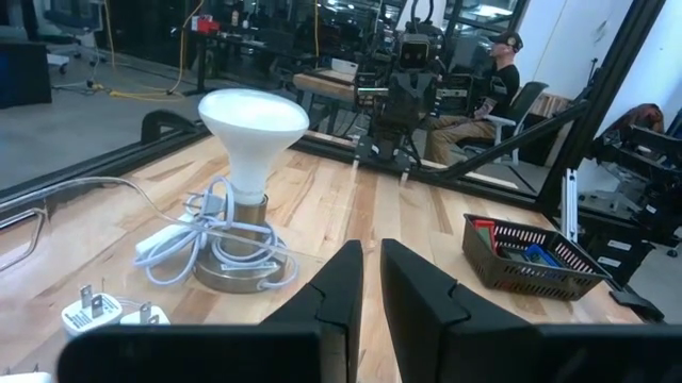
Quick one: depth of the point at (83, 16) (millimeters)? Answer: Roughly 4295 millimeters from the viewpoint.
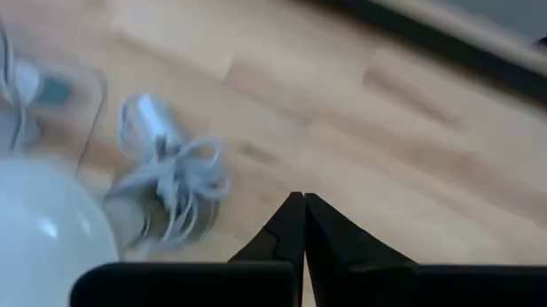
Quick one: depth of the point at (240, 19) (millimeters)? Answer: Roughly 267 millimeters from the viewpoint.
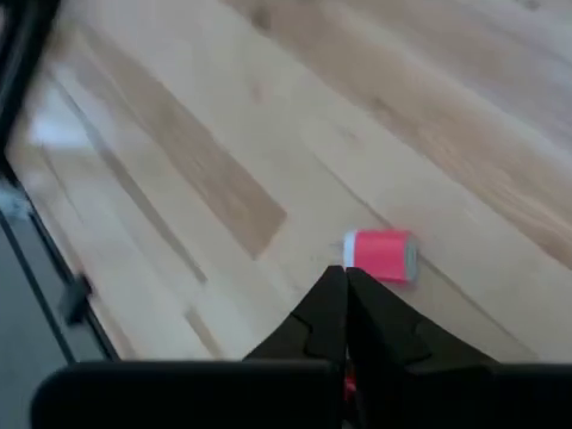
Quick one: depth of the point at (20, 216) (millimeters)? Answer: Roughly 479 millimeters from the viewpoint.
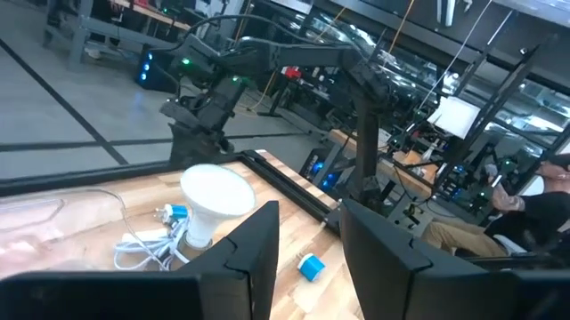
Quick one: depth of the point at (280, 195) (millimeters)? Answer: Roughly 842 millimeters from the viewpoint.
